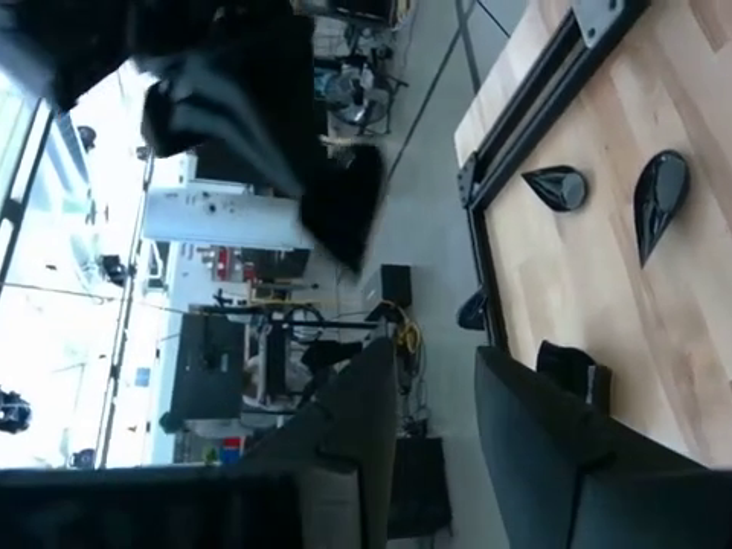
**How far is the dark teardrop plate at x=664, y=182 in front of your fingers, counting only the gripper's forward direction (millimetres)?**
305mm.

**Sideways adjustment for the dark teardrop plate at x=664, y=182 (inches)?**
8in to the right.

